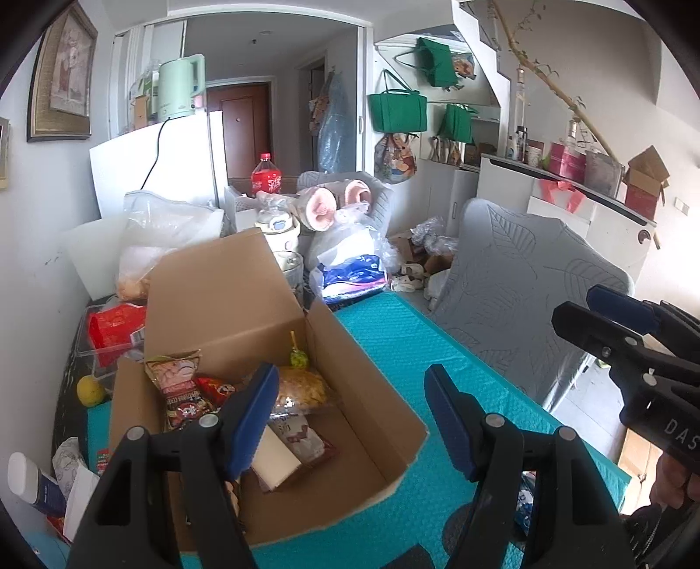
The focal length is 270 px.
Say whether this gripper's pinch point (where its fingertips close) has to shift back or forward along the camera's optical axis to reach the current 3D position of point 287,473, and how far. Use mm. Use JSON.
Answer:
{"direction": "forward", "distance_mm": 75}

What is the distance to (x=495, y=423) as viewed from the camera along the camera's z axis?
6.9 centimetres

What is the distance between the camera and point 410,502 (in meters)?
0.220

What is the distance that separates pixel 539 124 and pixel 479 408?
2033 millimetres

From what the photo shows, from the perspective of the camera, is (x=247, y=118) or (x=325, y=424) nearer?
(x=325, y=424)

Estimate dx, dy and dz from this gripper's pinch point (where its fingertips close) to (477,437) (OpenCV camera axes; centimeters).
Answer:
(3.9, 0.8, -6.4)

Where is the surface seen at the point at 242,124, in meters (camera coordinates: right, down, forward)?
(-1.448, -2.322, 2.898)

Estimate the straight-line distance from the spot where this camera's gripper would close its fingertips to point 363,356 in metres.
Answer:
0.123

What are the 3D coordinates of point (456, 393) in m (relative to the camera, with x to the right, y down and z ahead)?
(0.040, 0.036, 0.089)

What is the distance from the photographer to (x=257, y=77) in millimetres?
2527

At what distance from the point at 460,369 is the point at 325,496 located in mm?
264

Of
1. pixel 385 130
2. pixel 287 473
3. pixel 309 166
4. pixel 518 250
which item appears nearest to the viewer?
pixel 287 473

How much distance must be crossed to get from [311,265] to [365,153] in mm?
1559

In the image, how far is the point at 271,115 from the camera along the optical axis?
297.8 centimetres

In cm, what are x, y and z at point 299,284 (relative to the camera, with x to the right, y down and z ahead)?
(-8.8, -2.1, 47.0)

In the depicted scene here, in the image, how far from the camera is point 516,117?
129.6cm

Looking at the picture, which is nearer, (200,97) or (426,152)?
(200,97)

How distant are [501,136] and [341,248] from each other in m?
1.710

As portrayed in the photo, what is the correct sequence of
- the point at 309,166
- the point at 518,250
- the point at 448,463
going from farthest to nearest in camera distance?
the point at 309,166 → the point at 518,250 → the point at 448,463

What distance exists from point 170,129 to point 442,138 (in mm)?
2168

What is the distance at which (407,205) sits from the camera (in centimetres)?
217.8

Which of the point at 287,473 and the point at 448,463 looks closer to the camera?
the point at 287,473

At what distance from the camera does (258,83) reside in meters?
2.661

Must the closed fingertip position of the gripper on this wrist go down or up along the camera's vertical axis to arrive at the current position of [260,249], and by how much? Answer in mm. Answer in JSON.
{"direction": "up", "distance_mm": 115}

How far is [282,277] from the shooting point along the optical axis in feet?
1.298

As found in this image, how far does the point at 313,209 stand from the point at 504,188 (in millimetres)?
1371

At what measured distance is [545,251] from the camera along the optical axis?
45.5cm
